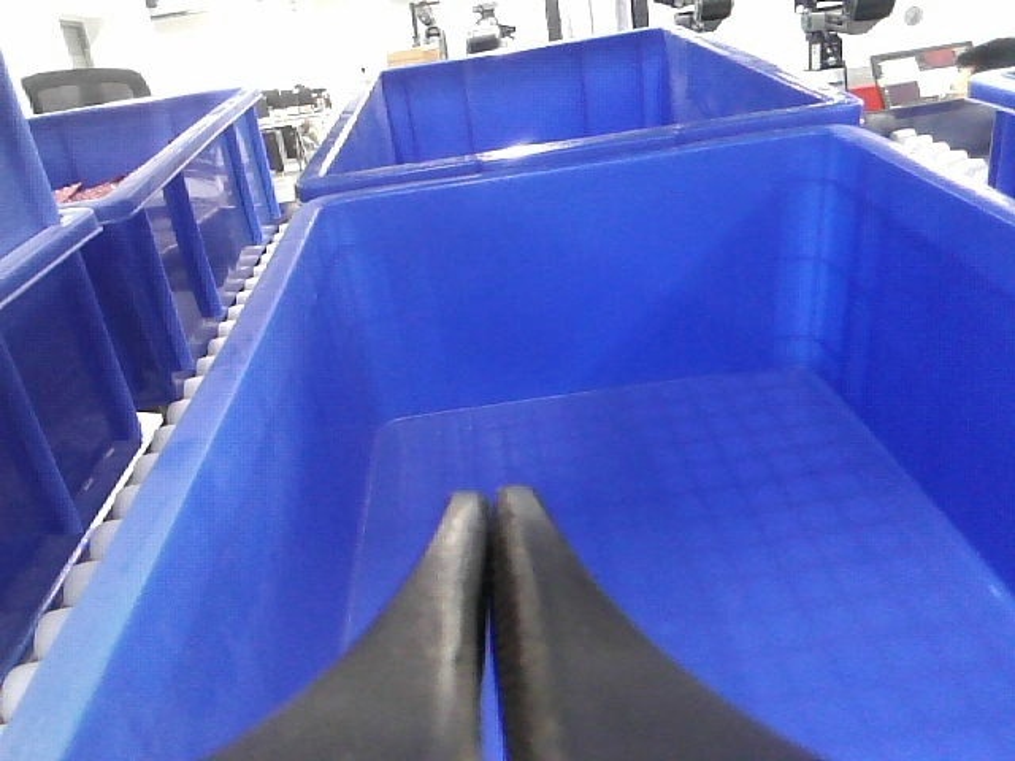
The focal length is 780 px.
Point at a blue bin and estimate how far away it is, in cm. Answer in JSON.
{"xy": [576, 102], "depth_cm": 92.2}
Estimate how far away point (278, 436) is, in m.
0.32
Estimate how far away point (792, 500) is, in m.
0.42
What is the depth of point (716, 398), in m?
0.52
